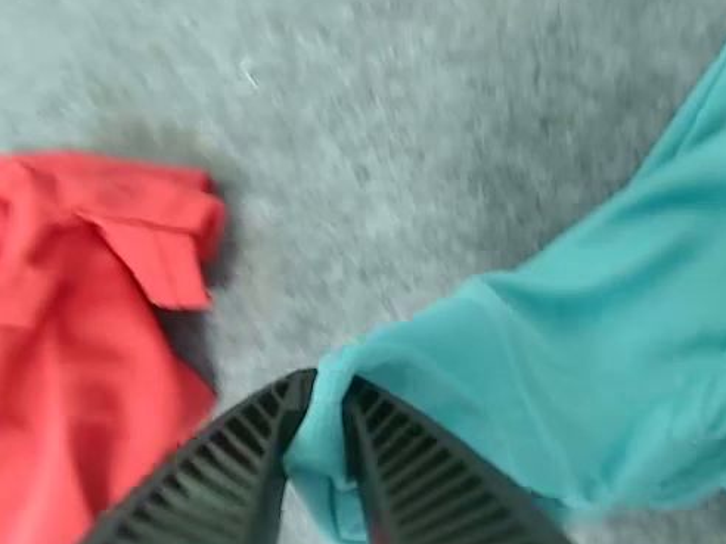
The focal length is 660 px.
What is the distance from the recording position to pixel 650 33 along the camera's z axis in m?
0.246

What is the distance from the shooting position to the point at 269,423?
0.378 feet

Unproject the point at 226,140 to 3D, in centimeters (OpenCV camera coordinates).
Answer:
(-5.5, -5.3, 27.1)

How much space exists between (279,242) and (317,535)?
115 millimetres

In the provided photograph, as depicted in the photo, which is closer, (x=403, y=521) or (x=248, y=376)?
(x=403, y=521)

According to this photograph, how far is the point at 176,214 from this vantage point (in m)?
0.248

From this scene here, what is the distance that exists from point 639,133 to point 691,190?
1.57 inches

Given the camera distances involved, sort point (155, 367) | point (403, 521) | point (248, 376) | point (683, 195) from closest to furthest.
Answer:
point (403, 521)
point (683, 195)
point (155, 367)
point (248, 376)

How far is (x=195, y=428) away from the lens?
9.99 inches

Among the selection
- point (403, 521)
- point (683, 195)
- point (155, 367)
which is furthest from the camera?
point (155, 367)

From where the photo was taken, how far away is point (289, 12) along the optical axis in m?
0.268

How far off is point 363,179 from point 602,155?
90 millimetres

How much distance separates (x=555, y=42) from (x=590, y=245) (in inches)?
3.37

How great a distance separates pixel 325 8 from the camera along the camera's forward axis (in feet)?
0.872

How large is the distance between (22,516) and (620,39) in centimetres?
26.0

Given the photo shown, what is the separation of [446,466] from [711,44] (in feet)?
0.699

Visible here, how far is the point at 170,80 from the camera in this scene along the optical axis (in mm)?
275

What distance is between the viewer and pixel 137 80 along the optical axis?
27.8cm

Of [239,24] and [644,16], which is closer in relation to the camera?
[644,16]

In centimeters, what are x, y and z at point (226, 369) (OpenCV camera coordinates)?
(-5.5, 3.9, 26.7)

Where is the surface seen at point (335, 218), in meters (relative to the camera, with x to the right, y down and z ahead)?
(-0.011, -0.021, 0.263)

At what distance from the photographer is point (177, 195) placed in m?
0.254
